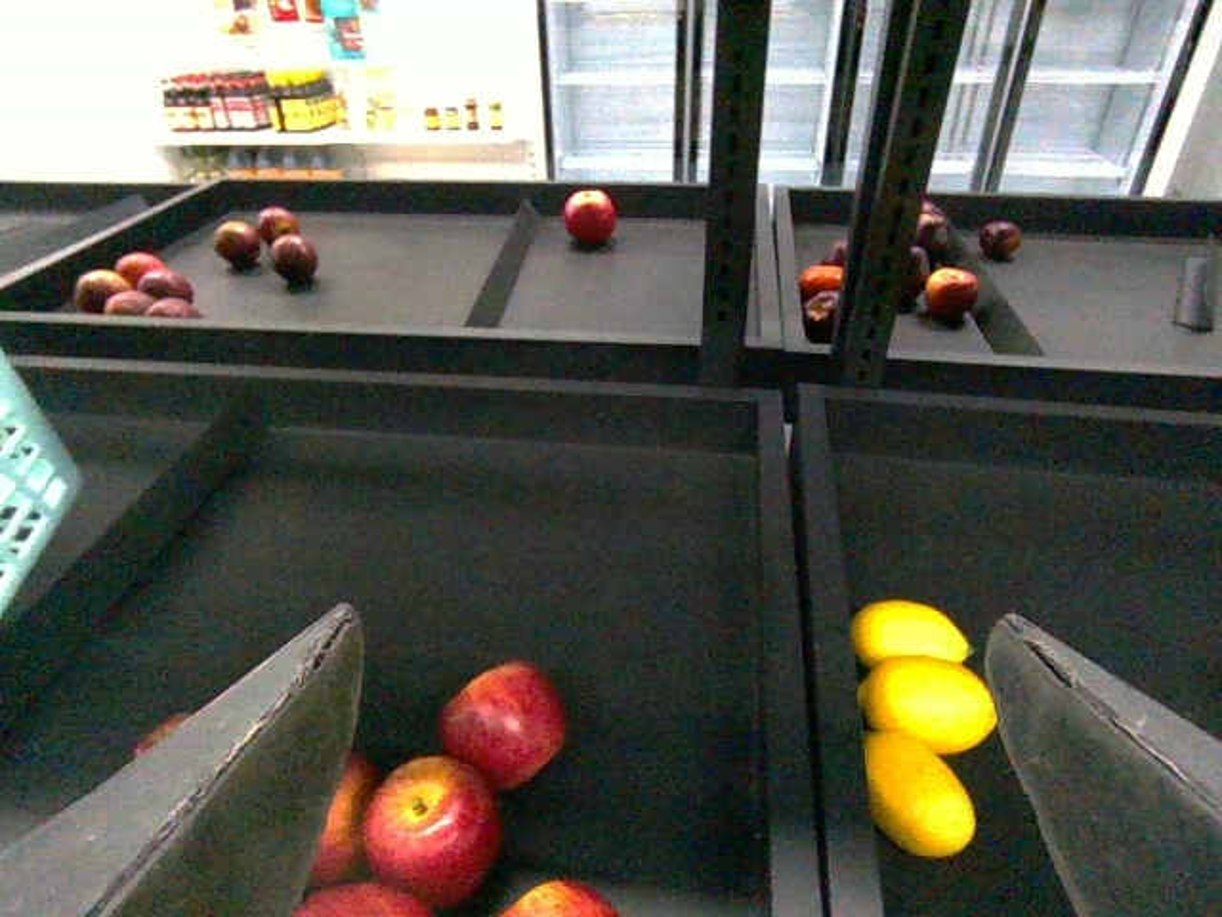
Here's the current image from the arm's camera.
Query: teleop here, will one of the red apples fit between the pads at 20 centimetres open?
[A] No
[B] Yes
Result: [B]
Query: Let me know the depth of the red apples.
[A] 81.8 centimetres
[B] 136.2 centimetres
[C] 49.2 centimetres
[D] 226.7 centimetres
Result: [C]
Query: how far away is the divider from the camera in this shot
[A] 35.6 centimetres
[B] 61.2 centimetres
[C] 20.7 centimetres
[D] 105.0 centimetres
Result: [B]
